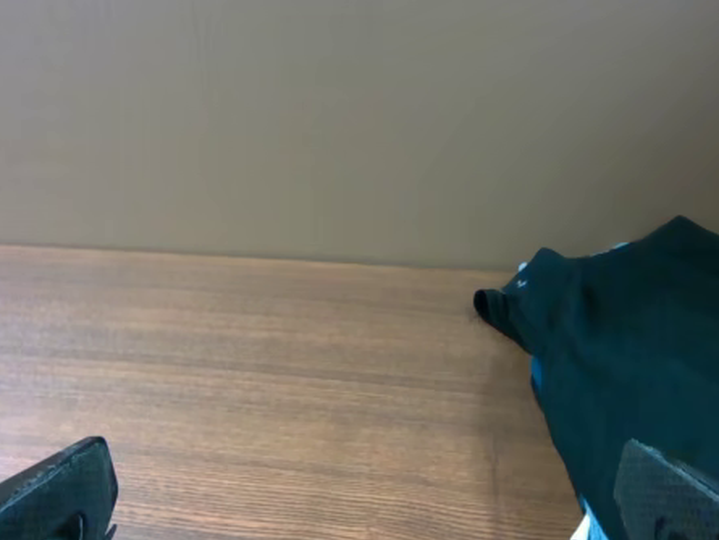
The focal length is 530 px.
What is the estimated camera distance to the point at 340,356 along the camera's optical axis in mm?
460

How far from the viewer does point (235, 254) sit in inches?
25.91

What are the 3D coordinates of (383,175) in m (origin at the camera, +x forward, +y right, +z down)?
(0.594, 0.028, -0.107)

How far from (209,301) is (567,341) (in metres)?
0.35

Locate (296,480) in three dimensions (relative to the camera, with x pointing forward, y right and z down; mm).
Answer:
(334, -40, 135)

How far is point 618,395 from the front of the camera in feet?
1.12

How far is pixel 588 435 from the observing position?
32.2cm

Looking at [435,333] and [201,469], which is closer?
[201,469]

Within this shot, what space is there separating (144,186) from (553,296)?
0.48 m

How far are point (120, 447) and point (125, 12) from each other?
434 millimetres

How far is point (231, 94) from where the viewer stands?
571mm

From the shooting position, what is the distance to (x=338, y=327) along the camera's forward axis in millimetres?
505

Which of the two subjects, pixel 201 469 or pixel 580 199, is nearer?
pixel 201 469

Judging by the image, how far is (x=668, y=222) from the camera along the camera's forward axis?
58.4cm

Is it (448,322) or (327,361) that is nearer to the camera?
(327,361)

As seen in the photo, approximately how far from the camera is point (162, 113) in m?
0.59

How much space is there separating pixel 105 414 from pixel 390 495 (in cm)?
21.9

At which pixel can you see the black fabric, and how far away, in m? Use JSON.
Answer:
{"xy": [622, 372], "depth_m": 0.361}
